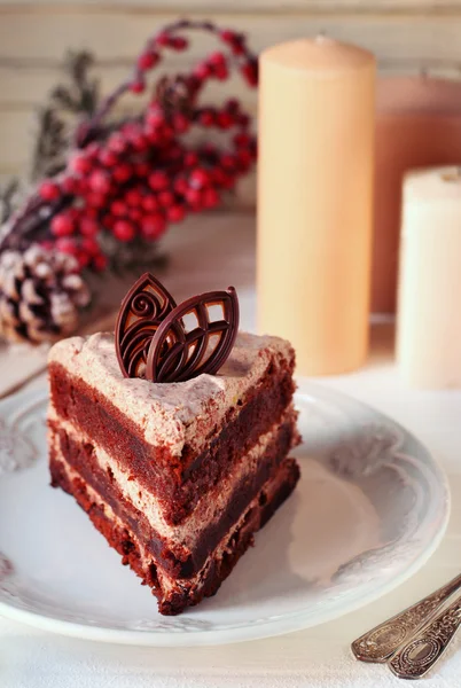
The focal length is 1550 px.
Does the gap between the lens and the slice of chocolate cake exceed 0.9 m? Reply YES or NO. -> NO
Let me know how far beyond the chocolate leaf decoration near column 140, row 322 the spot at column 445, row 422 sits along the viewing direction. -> About 0.12 m
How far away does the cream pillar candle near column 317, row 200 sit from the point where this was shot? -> About 0.68 m
